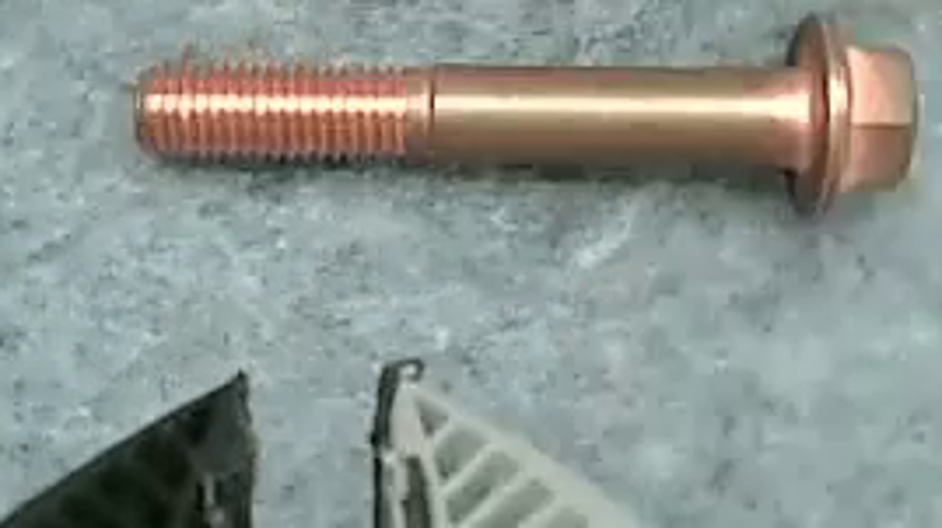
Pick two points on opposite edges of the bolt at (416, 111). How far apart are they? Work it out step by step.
Physical size ≈ 7.6 cm
Endpoints: (134, 111), (915, 111)
Size in pixels = 915 - 134 = 781 px
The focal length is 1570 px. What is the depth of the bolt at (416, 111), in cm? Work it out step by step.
Distance = focal length * physical size / size in pixels = 1570 * 7.6 / 781 = 15.3 cm
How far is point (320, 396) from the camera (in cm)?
17.3
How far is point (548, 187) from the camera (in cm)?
16.5
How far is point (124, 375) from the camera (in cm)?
17.3
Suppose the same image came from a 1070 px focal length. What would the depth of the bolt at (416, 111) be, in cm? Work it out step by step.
Distance = focal length * physical size / size in pixels = 1070 * 7.6 / 781 = 10.4 cm
